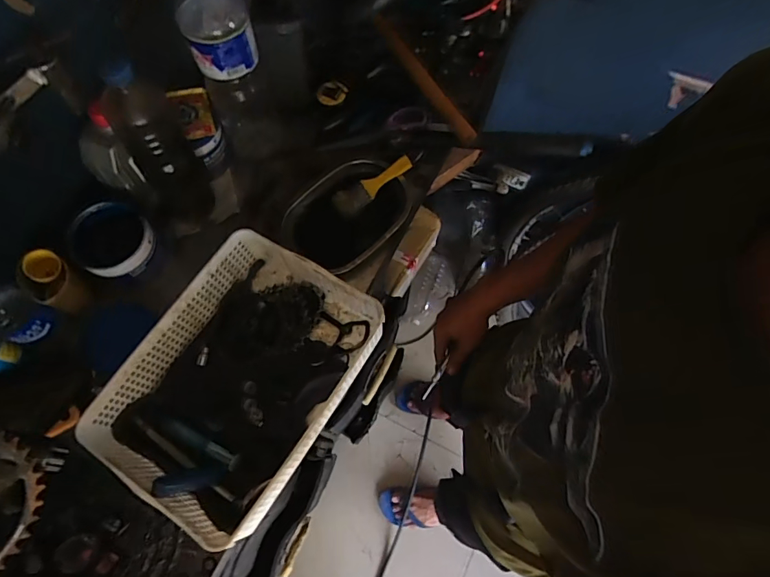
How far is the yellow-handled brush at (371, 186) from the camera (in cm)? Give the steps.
Edge pixels: (334, 207), (412, 165)
True size across the view: about 14.3 cm
Size in the image = sqrt((412 - 334)^2 + (207 - 165)^2) = 89 px
Focal length: about 450 px
Depth = focal length * true size / size in the image = 450 * 14.3 / 89 = 72.3 cm
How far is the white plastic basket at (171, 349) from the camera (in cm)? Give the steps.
Edge pixels: (329, 272), (146, 503)
True size across the view: about 38.2 cm
Size in the image = sqrt((329 - 146)^2 + (503 - 272)^2) = 295 px
Depth = focal length * true size / size in the image = 450 * 38.2 / 295 = 58.3 cm
